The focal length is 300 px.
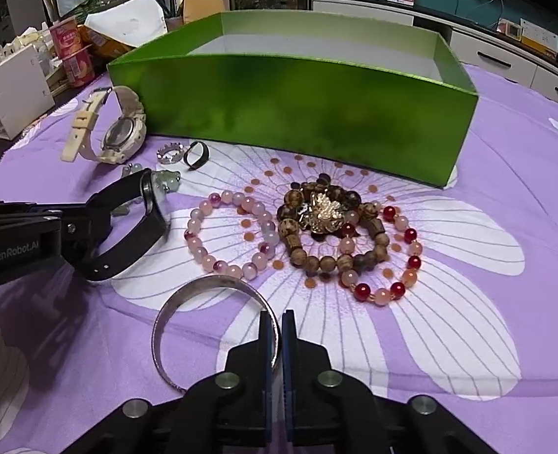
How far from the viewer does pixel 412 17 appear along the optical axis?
4.295 feet

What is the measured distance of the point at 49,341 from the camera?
124mm

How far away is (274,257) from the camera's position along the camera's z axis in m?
0.16

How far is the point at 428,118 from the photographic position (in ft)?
0.52

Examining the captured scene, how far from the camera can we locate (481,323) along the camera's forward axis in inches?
4.94

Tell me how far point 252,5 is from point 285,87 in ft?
6.49

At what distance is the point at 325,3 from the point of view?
1415mm

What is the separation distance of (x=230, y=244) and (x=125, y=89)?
160 millimetres

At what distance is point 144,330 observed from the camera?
0.13 meters

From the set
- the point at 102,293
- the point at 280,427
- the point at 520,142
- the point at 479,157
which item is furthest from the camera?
the point at 520,142

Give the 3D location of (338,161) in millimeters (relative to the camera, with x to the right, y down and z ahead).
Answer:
(42, -47, 209)

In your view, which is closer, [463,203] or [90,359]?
[90,359]

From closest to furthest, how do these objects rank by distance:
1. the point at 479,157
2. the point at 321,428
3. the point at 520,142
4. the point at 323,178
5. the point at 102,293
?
1. the point at 321,428
2. the point at 102,293
3. the point at 323,178
4. the point at 479,157
5. the point at 520,142

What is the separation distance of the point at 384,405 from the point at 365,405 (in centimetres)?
1.1

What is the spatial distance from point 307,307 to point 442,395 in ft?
0.25

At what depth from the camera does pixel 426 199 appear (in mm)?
183

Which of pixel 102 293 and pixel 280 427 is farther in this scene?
pixel 102 293

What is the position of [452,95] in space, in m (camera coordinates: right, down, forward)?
(0.098, -0.076, 0.141)

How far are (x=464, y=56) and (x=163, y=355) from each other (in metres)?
2.00

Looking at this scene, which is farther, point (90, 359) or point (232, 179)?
point (232, 179)

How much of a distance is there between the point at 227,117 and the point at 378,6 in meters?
1.74

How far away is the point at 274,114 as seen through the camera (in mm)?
196

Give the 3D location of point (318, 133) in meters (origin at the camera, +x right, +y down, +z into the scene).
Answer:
(0.027, -0.063, 0.196)
